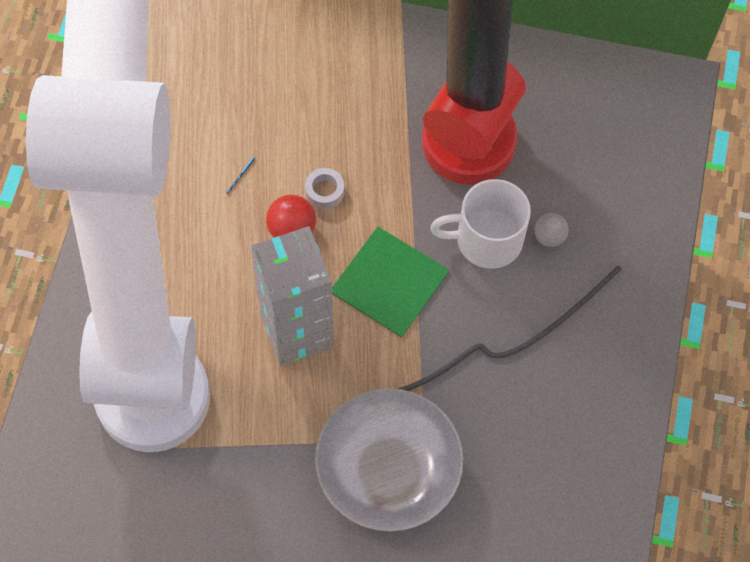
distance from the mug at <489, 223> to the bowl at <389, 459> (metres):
0.34
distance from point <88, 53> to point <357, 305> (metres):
0.58
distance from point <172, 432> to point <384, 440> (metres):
0.25
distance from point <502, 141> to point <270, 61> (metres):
0.34
